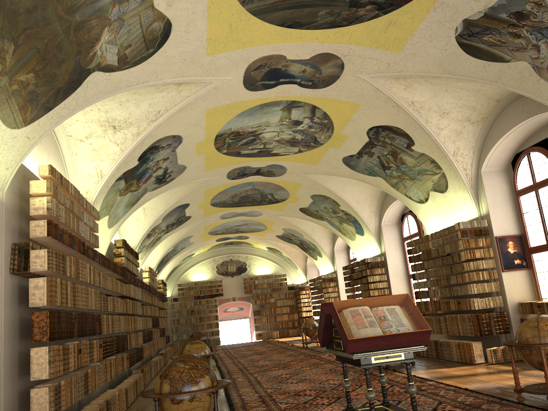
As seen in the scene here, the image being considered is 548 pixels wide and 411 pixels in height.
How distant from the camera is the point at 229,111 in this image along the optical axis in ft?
42.2

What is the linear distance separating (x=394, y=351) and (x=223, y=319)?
33782 mm

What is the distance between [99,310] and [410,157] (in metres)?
9.93

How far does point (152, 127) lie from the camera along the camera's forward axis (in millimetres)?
11610

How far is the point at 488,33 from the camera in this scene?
9.20 m

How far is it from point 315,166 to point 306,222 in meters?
9.62

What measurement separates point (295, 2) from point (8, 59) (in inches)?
199

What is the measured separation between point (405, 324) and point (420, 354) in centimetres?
948

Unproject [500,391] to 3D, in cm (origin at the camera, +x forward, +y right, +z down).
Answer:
(896, 428, 333)

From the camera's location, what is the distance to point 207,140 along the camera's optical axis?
14.4 metres

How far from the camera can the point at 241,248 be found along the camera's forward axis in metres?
38.1

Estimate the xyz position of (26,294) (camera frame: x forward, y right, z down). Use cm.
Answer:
(836, -436, 139)

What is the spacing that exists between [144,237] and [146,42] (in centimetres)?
1272

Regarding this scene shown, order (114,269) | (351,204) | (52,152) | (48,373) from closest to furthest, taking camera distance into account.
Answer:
(48,373), (52,152), (114,269), (351,204)

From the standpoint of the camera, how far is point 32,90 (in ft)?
23.1

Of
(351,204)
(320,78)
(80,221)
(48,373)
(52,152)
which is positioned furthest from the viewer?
(351,204)

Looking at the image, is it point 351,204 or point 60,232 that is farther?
point 351,204

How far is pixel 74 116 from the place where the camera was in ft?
34.9

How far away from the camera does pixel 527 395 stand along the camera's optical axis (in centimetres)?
837

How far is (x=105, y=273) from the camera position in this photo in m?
13.7

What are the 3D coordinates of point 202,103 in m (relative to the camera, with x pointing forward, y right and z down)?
(11.78, -1.77, -2.78)

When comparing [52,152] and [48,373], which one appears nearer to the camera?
[48,373]

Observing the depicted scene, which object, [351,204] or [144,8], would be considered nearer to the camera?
[144,8]
